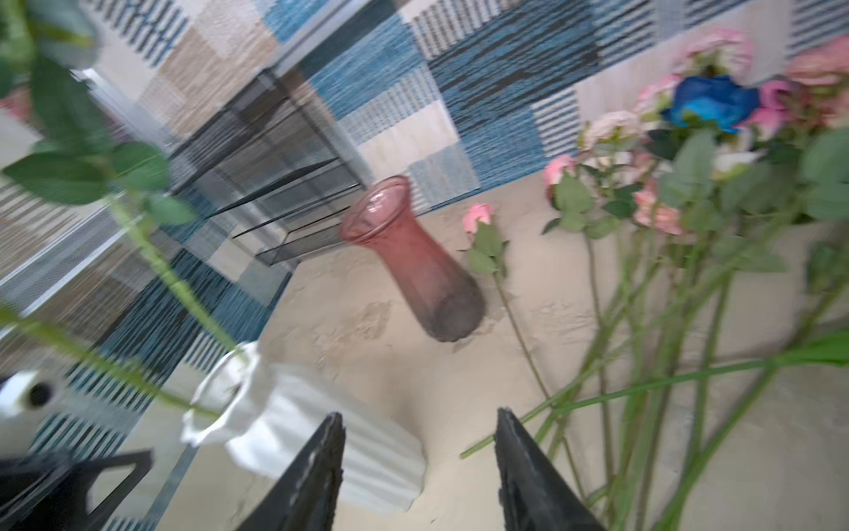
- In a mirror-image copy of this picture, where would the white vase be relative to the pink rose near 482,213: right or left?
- right
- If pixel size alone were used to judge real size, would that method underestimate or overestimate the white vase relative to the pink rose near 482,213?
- overestimate
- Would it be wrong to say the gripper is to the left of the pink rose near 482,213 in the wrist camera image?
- no
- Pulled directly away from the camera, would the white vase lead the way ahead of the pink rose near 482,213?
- no
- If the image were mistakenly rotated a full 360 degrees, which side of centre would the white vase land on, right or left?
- left
